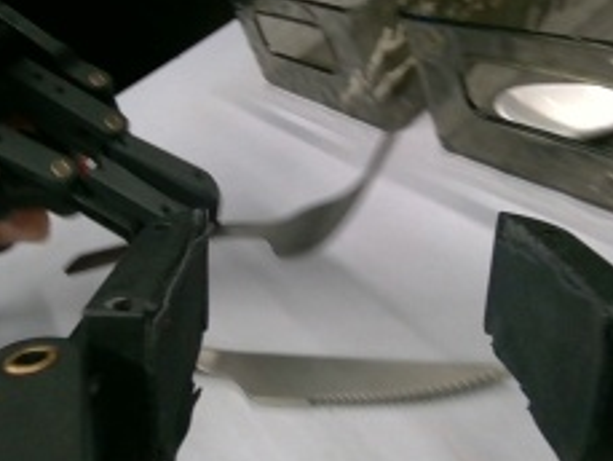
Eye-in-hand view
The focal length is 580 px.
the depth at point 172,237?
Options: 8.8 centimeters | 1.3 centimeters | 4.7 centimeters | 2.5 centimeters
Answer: 8.8 centimeters
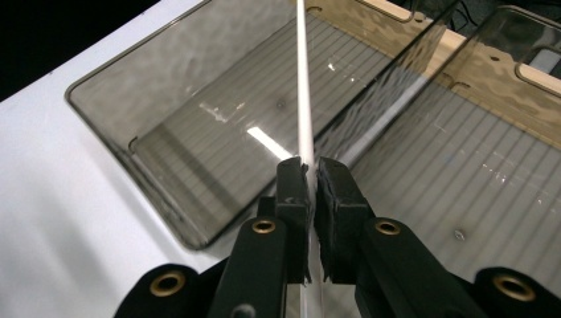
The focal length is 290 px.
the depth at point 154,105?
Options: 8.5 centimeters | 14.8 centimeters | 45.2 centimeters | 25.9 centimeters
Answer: 25.9 centimeters
